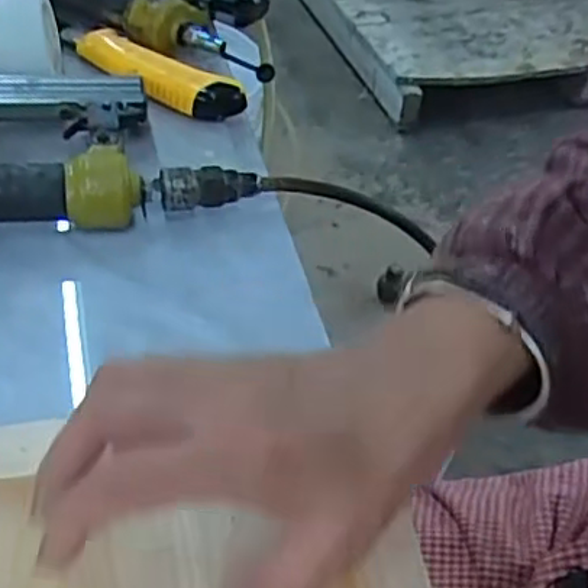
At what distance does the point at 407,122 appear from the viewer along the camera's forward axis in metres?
1.804

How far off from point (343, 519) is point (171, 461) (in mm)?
57

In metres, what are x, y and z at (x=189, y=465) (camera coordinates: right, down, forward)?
(-0.033, 0.053, 0.250)

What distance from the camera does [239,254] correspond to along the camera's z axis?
463 mm

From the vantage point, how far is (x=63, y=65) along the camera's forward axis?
56.0cm

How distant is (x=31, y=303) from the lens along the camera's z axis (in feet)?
1.385

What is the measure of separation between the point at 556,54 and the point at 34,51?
1.529 meters

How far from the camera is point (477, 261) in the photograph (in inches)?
11.75

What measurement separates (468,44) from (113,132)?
1497 mm

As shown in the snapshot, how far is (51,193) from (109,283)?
0.062 meters

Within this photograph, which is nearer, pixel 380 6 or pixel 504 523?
pixel 504 523

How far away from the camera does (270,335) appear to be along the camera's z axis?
42.0cm

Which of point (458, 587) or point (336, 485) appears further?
point (458, 587)

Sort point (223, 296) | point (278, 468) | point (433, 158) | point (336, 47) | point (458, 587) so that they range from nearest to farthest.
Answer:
1. point (278, 468)
2. point (458, 587)
3. point (223, 296)
4. point (433, 158)
5. point (336, 47)

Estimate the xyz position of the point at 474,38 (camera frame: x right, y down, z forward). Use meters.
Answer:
(0.395, -0.562, 1.839)

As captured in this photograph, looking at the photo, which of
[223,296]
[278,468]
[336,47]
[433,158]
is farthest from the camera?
[336,47]

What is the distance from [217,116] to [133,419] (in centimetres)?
32.4

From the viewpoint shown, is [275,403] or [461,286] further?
[461,286]

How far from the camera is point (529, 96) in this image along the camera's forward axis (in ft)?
5.964

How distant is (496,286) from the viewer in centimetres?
28.8

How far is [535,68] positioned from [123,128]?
146.1 cm

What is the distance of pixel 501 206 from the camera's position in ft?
0.977

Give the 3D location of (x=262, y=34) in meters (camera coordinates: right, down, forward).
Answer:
(-0.026, -0.209, 0.660)
